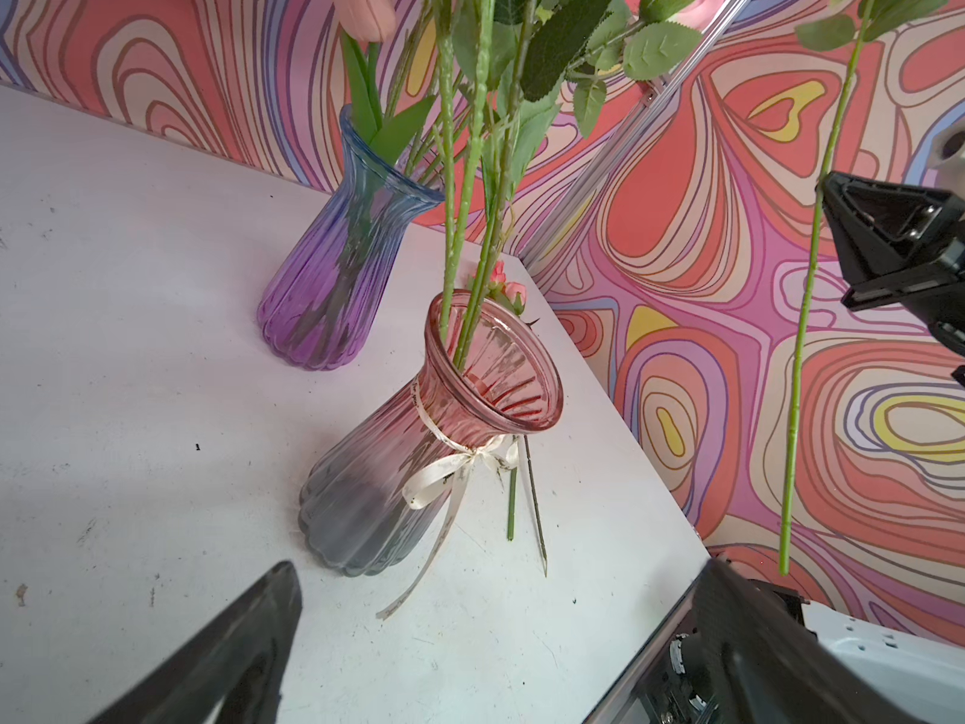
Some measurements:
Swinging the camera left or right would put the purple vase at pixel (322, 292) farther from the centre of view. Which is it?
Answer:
Right.
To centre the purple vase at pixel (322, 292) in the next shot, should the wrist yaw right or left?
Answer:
Left.
